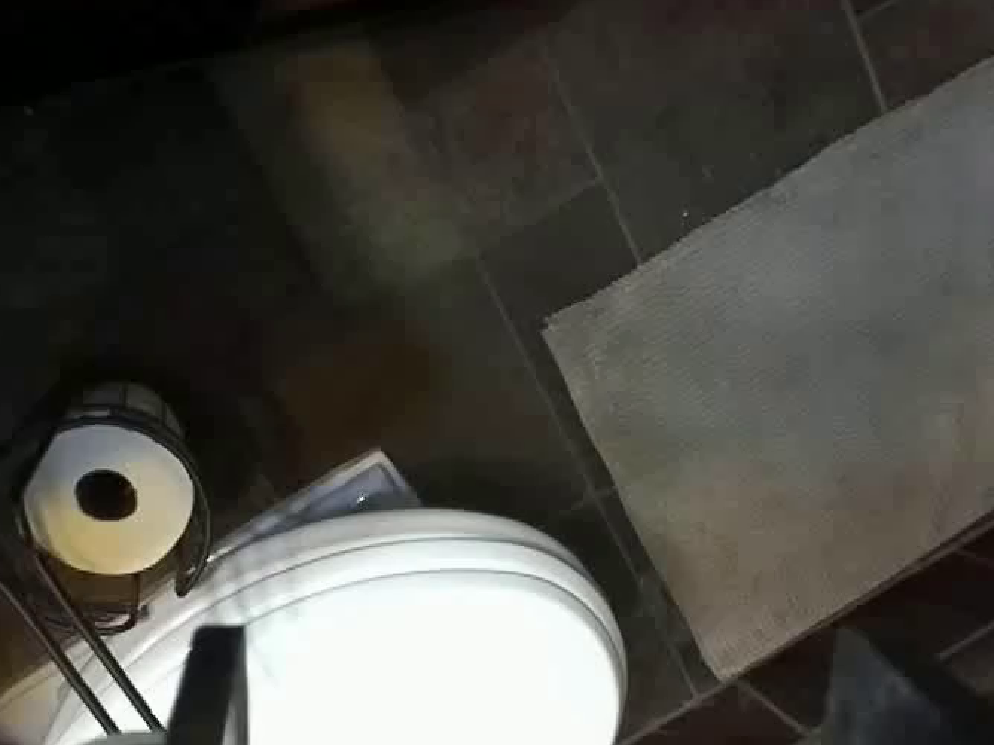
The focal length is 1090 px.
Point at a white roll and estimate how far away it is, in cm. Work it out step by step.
Location: (112, 487)
Endpoints: (38, 465), (180, 536)
Apparent size = sqrt((180 - 38)^2 + (536 - 465)^2) = 159 px
Actual size: about 12.3 cm
Distance from the camera = focal length * actual size / apparent size = 1090 * 12.3 / 159 = 84.3 cm
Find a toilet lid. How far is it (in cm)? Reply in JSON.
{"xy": [435, 650], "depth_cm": 79.8}
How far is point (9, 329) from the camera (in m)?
1.087
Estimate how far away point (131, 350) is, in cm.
110.6
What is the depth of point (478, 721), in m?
0.819
